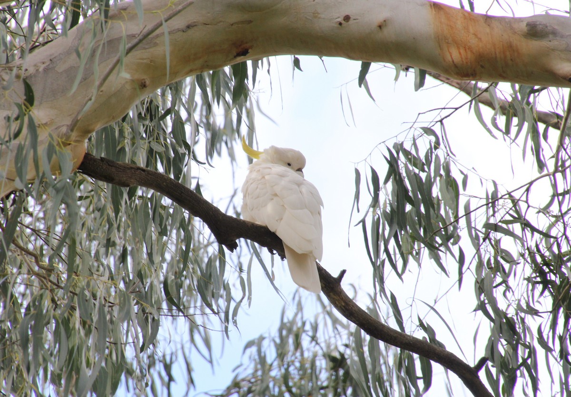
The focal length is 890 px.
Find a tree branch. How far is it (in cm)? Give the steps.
Location: (502, 103)
Opposite edges: (426, 72), (560, 125)
Span in pixels = sqrt((560 - 426)^2 + (125 - 72)^2) = 144 px
Physical span: about 47.5 cm
Distance from the camera = focal length * physical span / span in pixels = 890 * 47.5 / 144 = 293.6 cm
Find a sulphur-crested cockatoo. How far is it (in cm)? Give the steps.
Location: (286, 208)
Opposite edges: (242, 136), (319, 292)
Span in pixels = sqrt((319 - 242)^2 + (292 - 136)^2) = 174 px
Physical span: about 47.2 cm
Distance from the camera = focal length * physical span / span in pixels = 890 * 47.2 / 174 = 241.4 cm
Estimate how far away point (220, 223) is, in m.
1.974
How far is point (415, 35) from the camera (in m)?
1.701
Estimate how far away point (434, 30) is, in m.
1.698
